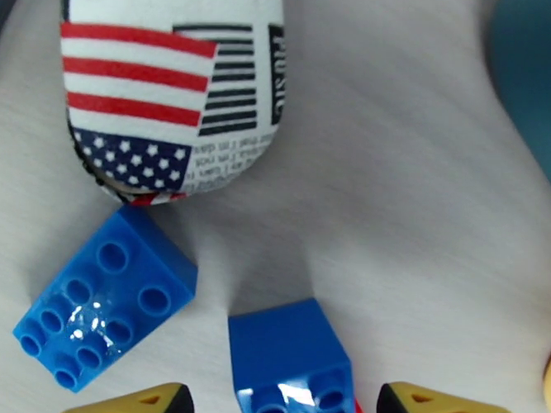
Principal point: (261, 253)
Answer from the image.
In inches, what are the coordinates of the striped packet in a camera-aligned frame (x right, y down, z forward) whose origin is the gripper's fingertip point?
(-0.9, -3.2, -1.1)
